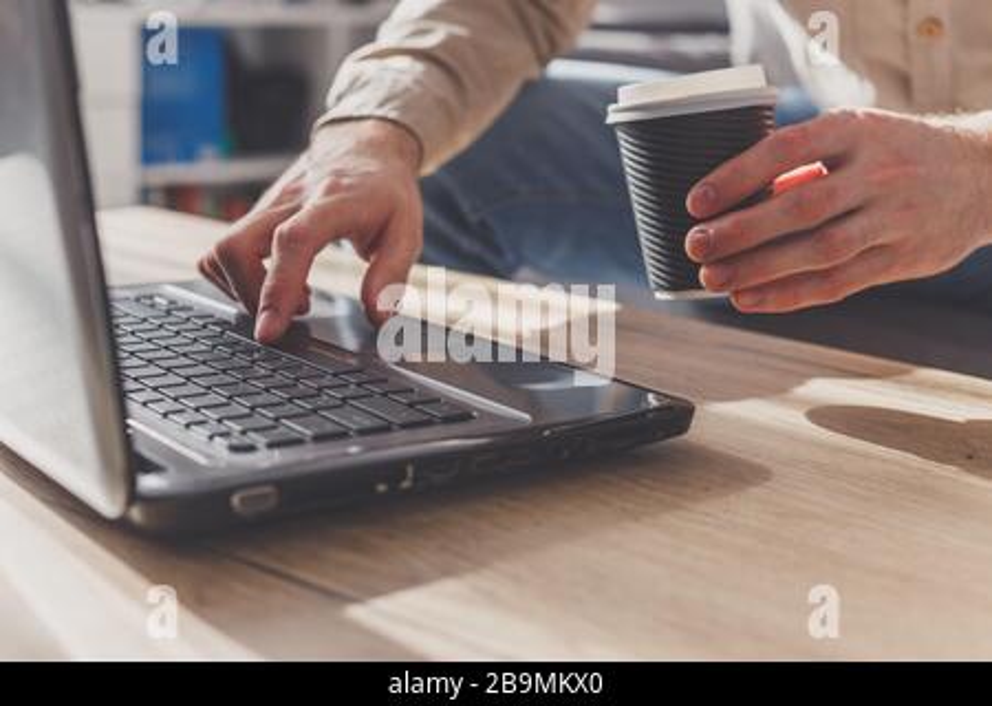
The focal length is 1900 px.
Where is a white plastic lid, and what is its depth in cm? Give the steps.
Position in the image: (693, 93)
Edges: (611, 107), (777, 91)
Apparent size = √((777 - 611)² + (107 - 91)²) = 167 px
Real size ≈ 9.7 cm
Distance from the camera = focal length × real size / apparent size = 1900 × 9.7 / 167 = 110.4 cm
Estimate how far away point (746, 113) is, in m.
1.118
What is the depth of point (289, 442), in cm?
92.8
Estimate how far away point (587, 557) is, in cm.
91.4
